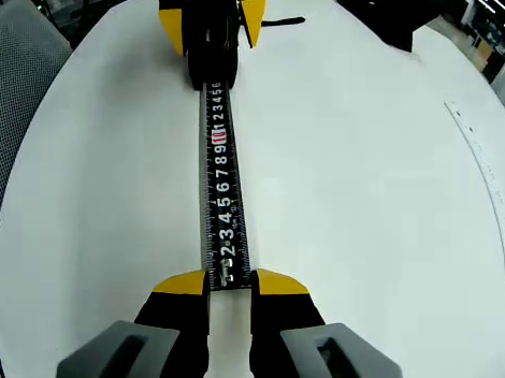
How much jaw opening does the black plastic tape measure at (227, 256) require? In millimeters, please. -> 22 mm
